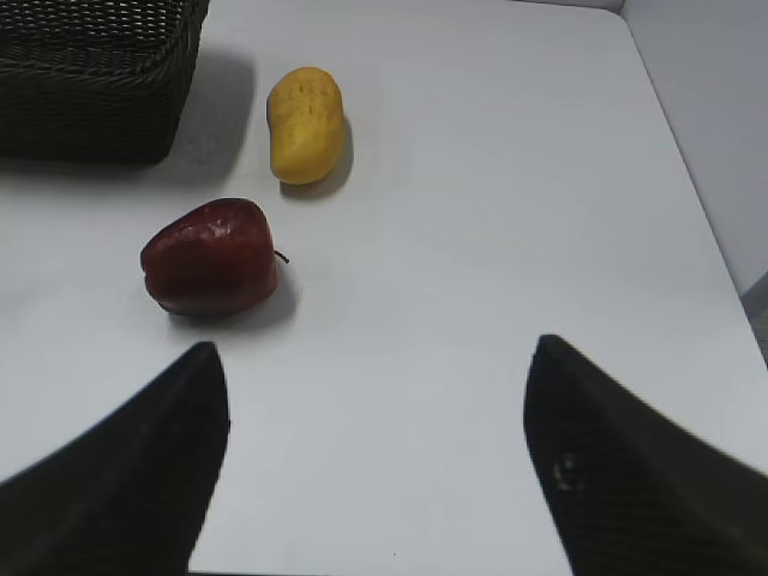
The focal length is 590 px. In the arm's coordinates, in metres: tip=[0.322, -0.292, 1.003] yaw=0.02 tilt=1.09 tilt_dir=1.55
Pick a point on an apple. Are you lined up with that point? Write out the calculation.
Apple: at (213, 257)
Going straight down, the gripper lands: below the image
Gap right in the image ≈ -0.082 m
Gap up in the image ≈ 0.166 m
Image right, in the arm's axes = (cos(yaw), sin(yaw)) = (cos(0.02), sin(0.02)) = (1.000, 0.020)
Image up, in the arm's axes = (-sin(yaw), cos(yaw)) = (-0.020, 1.000)
Move = gap right × image right + gap up × image up = -0.082 × (1.000, 0.020) + 0.166 × (-0.020, 1.000) = (-0.085, 0.164) m
New position = tip + move = (0.322, -0.292) + (-0.085, 0.164) = (0.237, -0.128) m
Length of the move = √((-0.085)² + 0.164²) = 0.185 m
Lined up (within 0.02 m)? 0.185 ≥ 0.02, so no
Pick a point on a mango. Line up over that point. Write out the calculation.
Mango: at (305, 124)
Going straight down, the gripper lands: below the image
Gap right in the image ≈ -0.037 m
Gap up in the image ≈ 0.305 m
Image right, in the arm's axes = (cos(yaw), sin(yaw)) = (cos(0.02), sin(0.02)) = (1.000, 0.020)
Image up, in the arm's axes = (-sin(yaw), cos(yaw)) = (-0.020, 1.000)
Move = gap right × image right + gap up × image up = -0.037 × (1.000, 0.020) + 0.305 × (-0.020, 1.000) = (-0.043, 0.304) m
New position = tip + move = (0.322, -0.292) + (-0.043, 0.304) = (0.279, 0.012) m
Length of the move = √((-0.043)² + 0.304²) = 0.307 m
Lined up already (within 0.02 m)? 0.307 ≥ 0.02, so no
